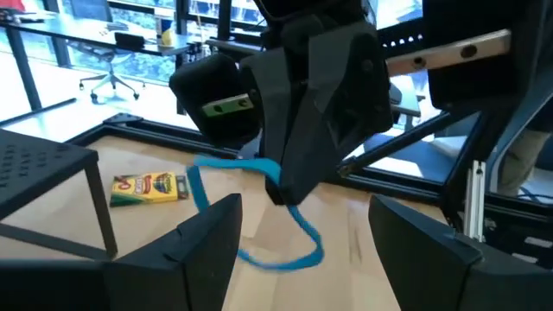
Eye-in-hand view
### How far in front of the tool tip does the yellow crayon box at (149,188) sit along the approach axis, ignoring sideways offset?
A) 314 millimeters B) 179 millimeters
A

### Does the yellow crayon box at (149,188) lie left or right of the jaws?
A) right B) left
B

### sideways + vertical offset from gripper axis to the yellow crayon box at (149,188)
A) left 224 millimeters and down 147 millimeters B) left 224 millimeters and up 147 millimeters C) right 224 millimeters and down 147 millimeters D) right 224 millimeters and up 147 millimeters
A

